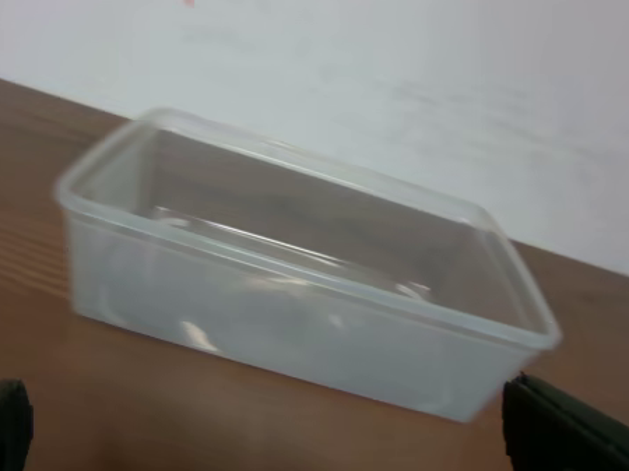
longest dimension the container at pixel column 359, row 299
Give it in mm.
Looks like 303 mm.
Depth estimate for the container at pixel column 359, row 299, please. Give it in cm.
26.4 cm.
